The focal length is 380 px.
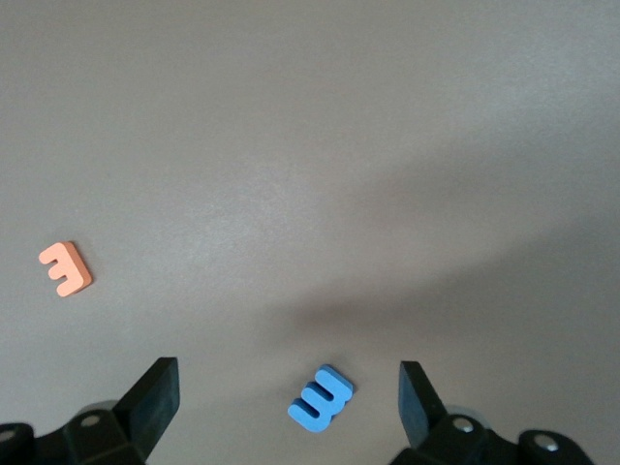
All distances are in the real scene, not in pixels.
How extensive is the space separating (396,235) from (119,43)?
0.201 meters

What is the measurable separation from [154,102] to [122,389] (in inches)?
7.23

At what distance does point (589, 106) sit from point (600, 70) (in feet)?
0.059

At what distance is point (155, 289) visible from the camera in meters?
0.233

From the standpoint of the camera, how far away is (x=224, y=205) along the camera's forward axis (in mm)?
223

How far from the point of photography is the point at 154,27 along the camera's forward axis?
221 millimetres

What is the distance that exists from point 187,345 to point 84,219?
4.06 inches

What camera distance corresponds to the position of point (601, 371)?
20.1 cm

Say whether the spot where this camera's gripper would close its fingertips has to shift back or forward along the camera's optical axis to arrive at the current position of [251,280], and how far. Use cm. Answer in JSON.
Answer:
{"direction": "forward", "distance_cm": 6.0}

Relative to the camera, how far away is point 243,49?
0.214m

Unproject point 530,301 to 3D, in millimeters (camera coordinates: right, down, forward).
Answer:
(119, 36, 203)

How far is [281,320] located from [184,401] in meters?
0.084

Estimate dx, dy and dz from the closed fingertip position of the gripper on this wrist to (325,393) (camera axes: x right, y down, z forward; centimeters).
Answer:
(1.8, 3.0, 5.6)

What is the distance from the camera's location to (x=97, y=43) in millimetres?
226

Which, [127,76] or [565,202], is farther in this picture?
[127,76]

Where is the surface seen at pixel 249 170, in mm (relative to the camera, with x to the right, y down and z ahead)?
(-37, -39, 219)

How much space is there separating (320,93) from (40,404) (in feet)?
0.897

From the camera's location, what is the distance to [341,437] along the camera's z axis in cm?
22.4

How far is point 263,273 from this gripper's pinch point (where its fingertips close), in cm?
7.4

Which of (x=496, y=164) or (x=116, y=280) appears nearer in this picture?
(x=496, y=164)

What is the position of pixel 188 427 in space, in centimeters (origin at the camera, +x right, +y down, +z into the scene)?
(-8.0, 12.2, 23.8)

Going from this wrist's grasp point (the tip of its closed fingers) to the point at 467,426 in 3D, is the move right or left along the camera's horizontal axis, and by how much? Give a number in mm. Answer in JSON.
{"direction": "right", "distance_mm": 53}

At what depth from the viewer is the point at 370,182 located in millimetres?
210

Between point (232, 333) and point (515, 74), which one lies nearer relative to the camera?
point (515, 74)

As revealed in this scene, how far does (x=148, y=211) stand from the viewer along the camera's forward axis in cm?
23.0
